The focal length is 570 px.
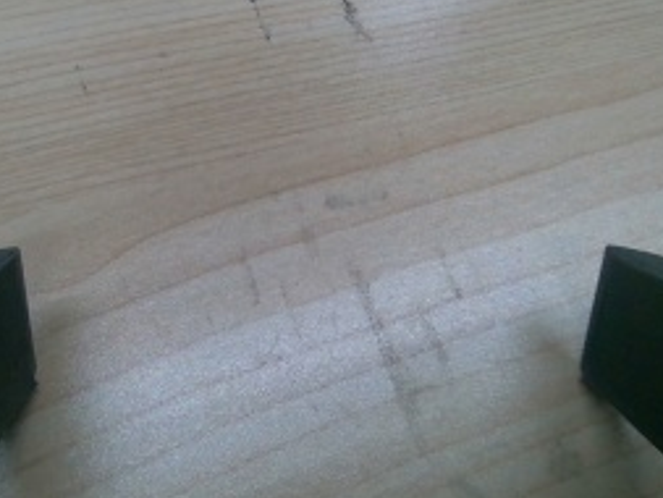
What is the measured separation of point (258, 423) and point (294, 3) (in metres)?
0.096

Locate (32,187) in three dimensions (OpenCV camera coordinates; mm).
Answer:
(-60, -12, 106)

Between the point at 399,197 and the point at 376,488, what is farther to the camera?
the point at 399,197

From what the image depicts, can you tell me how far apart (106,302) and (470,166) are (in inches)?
3.02

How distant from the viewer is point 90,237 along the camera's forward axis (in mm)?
103

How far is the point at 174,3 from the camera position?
0.130m

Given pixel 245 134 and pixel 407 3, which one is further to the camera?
pixel 407 3

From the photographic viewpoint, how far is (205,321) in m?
0.100

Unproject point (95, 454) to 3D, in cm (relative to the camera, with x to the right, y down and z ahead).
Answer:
(-3.8, 3.3, 8.8)

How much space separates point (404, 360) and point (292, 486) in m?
0.028

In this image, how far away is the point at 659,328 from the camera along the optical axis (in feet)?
0.245

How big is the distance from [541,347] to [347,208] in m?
0.042

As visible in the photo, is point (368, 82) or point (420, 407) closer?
point (420, 407)

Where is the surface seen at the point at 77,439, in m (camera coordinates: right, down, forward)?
(-0.042, 0.031, 0.089)

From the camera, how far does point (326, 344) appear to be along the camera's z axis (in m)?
0.101

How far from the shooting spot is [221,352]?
0.321ft

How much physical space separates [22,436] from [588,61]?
139mm

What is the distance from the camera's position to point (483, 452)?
0.319ft

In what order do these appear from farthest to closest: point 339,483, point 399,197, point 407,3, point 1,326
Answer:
point 407,3, point 399,197, point 339,483, point 1,326

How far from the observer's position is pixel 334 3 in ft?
0.444

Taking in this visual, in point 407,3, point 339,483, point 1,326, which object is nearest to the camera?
point 1,326

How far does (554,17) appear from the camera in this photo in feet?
0.462

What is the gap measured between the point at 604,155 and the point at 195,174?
84mm
